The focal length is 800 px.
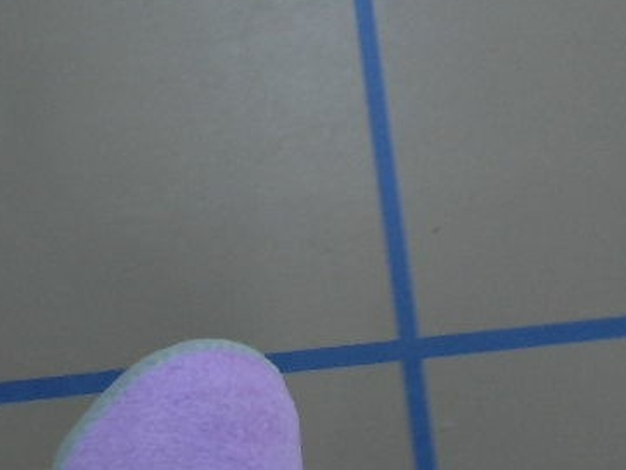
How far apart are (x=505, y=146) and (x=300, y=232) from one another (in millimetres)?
115

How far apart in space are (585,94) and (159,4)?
22.5 centimetres

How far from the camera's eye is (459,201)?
408 millimetres

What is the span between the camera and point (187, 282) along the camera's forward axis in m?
0.383

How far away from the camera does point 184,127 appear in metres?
0.401

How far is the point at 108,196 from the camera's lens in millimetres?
389

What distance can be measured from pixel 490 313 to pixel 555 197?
0.227 feet

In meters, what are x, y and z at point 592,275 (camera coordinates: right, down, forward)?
(0.136, 0.020, 0.405)

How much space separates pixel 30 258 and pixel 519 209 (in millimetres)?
243

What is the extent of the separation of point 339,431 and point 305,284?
7.1 cm

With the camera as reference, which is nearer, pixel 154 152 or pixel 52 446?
pixel 52 446

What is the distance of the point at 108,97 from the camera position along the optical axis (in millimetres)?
401

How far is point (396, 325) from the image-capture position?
15.34 inches

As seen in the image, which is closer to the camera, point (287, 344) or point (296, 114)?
point (287, 344)

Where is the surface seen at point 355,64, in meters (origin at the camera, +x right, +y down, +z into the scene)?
(0.022, -0.088, 0.420)

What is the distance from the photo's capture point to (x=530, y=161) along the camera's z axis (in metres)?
0.417

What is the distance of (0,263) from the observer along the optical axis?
0.376 m

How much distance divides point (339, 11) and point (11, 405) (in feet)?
0.849

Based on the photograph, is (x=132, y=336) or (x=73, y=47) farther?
(x=73, y=47)

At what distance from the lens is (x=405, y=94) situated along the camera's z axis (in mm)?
418

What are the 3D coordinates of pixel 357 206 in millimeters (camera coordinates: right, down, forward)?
(22, -14, 402)
